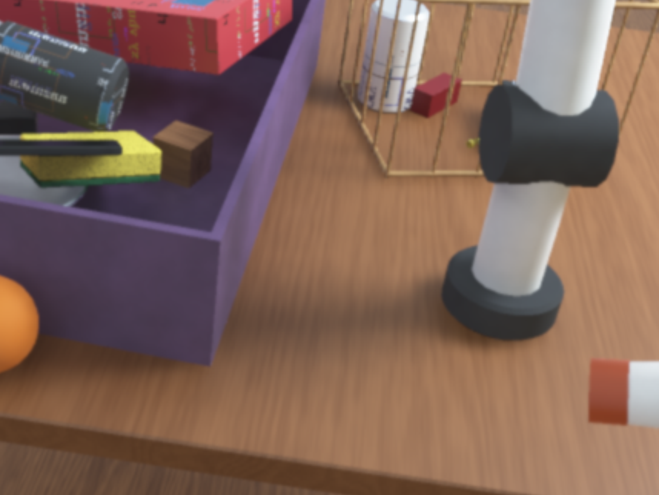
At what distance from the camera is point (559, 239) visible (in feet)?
3.27

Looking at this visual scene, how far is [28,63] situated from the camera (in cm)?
89.4

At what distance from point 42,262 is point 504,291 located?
381mm

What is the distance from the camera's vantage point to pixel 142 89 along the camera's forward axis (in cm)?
114.8

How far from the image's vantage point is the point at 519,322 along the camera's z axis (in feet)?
2.74

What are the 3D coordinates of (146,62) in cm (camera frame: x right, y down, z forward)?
(-18.4, -18.7, 99.0)

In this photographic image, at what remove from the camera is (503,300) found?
83.9 cm

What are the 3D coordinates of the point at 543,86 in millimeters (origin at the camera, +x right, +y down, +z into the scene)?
(160, -121, 754)

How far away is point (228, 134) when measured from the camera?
1.08 m

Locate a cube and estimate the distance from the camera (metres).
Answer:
(183, 152), 0.963 metres

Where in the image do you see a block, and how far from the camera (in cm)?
[433, 96], 117.1 cm

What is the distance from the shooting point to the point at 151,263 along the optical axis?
2.384 ft

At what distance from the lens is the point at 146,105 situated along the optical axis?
44.02 inches
